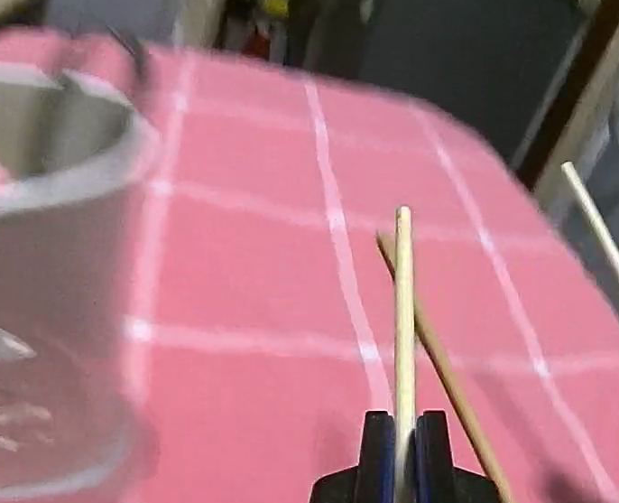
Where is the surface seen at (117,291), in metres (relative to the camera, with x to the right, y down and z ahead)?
(-0.048, 0.009, 0.133)

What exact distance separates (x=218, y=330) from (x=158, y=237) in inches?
2.53

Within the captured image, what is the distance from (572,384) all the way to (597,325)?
72mm

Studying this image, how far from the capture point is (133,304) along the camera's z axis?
243mm

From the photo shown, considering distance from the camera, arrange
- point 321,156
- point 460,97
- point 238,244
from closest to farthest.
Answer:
point 238,244 → point 321,156 → point 460,97

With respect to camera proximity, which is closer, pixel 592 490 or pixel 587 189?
pixel 592 490

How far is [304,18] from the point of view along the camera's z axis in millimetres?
1673

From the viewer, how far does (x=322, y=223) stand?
0.330m

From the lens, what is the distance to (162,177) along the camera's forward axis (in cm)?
31.7

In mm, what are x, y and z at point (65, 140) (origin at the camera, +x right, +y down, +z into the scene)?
(-67, -30, 138)

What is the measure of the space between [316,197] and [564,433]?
8.00 inches

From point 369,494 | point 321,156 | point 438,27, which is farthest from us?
point 438,27

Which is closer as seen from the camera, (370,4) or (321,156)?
(321,156)

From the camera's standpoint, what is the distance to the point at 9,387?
121 millimetres

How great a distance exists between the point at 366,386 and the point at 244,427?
61mm

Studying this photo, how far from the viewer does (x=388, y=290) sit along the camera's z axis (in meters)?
0.301

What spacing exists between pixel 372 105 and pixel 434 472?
433mm

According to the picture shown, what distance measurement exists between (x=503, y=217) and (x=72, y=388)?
342 millimetres

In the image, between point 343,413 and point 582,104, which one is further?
point 582,104

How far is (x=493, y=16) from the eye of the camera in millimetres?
1135

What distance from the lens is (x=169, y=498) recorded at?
181 mm

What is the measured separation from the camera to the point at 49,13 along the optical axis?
2.285 feet

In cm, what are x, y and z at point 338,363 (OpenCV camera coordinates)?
(1.3, 5.1, 25.0)
